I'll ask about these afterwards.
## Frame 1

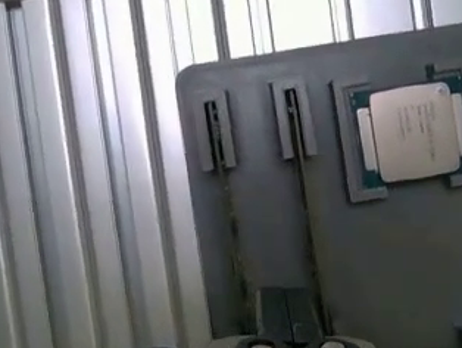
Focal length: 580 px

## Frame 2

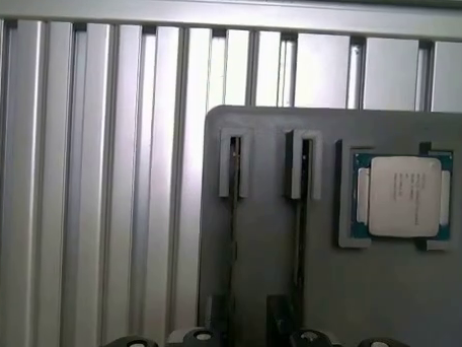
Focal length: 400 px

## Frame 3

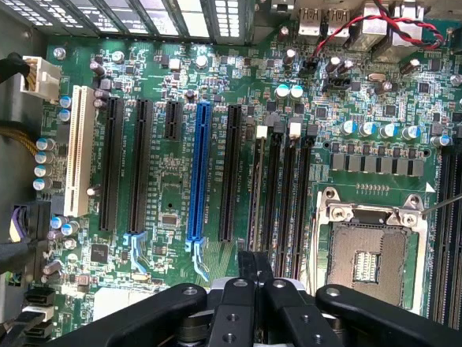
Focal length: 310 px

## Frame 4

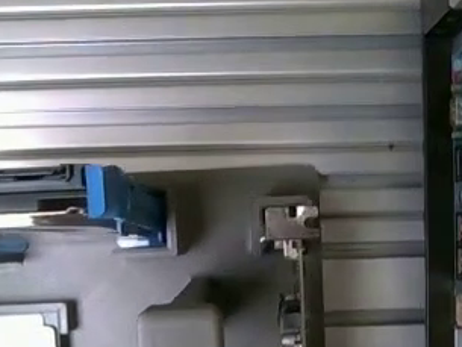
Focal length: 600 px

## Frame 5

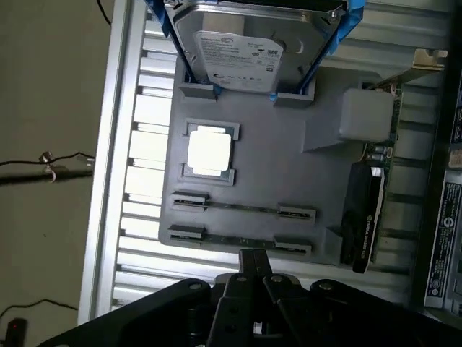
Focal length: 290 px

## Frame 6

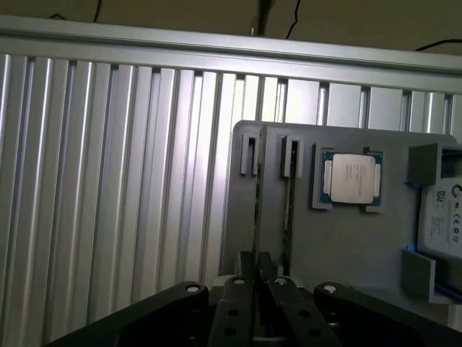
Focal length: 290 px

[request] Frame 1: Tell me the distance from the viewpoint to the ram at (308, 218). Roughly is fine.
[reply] roughly 0.28 m
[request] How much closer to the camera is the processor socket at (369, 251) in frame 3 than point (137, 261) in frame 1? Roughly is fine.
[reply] 0.09 m
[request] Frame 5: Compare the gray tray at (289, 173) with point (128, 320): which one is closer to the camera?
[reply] point (128, 320)
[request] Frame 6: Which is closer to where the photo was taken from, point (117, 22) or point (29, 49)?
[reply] point (29, 49)
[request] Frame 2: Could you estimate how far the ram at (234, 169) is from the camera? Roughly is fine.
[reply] roughly 0.20 m
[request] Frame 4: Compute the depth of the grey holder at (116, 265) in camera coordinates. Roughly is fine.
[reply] roughly 0.33 m
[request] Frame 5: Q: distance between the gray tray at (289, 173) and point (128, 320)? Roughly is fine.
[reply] roughly 0.24 m
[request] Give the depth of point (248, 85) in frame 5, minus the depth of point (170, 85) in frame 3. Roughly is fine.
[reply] 0.06 m
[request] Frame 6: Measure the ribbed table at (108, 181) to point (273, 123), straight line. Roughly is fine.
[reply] roughly 0.16 m
